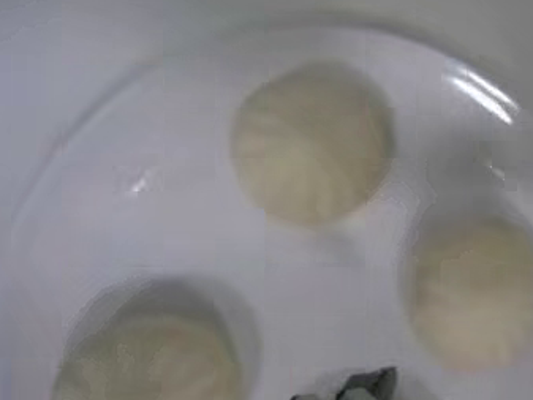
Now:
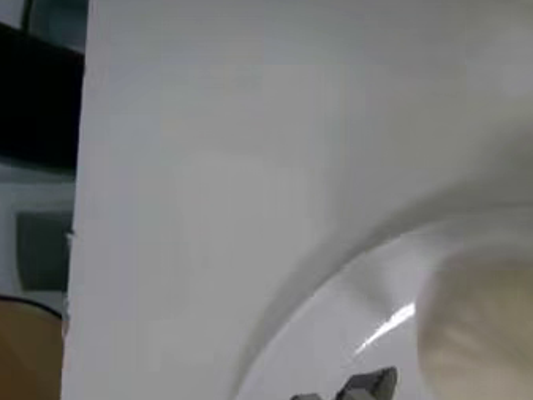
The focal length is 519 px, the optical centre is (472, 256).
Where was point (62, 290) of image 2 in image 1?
out of view
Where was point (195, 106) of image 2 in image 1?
out of view
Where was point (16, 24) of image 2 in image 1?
out of view
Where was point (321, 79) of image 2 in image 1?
out of view
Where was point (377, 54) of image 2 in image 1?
out of view
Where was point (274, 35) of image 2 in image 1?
out of view
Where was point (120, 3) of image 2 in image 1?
out of view
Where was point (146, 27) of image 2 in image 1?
out of view
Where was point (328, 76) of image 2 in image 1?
out of view
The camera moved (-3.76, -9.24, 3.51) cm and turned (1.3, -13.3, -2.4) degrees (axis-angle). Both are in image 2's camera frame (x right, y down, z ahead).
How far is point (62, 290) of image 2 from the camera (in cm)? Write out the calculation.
Same point in image 1: out of view, so can't triangulate
Depth by eye ≈ 79.6 cm
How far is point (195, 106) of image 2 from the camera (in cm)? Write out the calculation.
Same point in image 1: out of view, so can't triangulate
Depth by eye ≈ 28.7 cm
